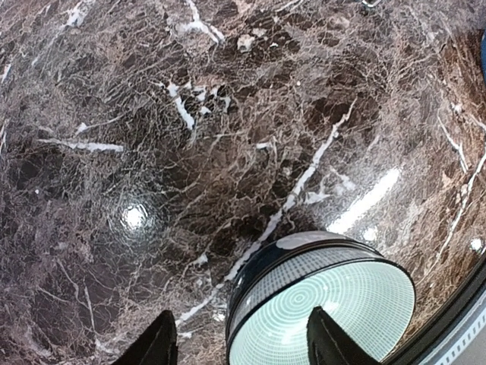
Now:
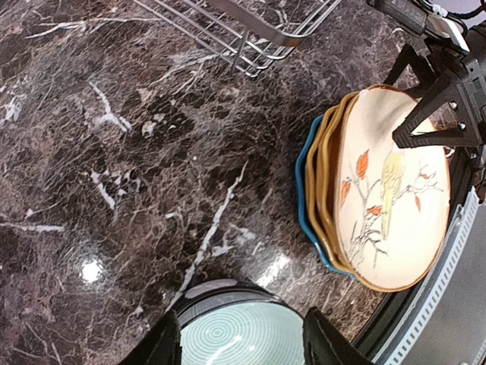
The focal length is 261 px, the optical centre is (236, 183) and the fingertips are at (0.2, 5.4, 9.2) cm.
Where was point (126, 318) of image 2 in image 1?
[184, 267]
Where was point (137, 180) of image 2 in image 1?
[226, 98]
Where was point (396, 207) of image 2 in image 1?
out of view
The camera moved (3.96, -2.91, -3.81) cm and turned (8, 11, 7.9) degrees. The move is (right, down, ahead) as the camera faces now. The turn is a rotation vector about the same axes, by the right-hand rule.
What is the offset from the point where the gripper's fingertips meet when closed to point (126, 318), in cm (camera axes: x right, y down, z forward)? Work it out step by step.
Same point in image 1: (184, 267)
Lens distortion: too large to triangulate
Depth ≈ 20.4 cm
Right of the camera ≈ -10.2 cm
Down from the camera ≈ 12.4 cm
Offset = (right, down, depth) − fingertips = (-10.2, 12.4, 20.4) − (0.2, 5.4, 9.2) = (-10.4, 7.0, 11.2) cm
If I closed now, would that point be between the fingertips? no
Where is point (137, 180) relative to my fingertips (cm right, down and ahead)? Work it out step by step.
Same point in image 1: (226, 98)
Lens distortion: small
With the camera's turn undone = (226, 98) rotated by (-8, -11, -7.9) degrees = (167, 140)
Shift in y = 140 − 180 = -40 px
Pixels from centre = 140 − 183 = -43 px
Depth = (focal length × move down − pixels from centre × move ahead) / shift = (261 × (-2.91) − (-43) × (-3.81)) / (-40) = (-759.51 − 163.83) / (-40) = -923.34 / (-40) = 23.1 cm
Right of the camera ≈ -9.3 cm
Down from the camera ≈ -0.3 cm
Offset = (right, down, depth) − fingertips = (-9.3, -0.3, 23.1) − (0.2, 5.4, 9.2) = (-9.5, -5.7, 13.9) cm
If I closed now, would that point be between the fingertips? no
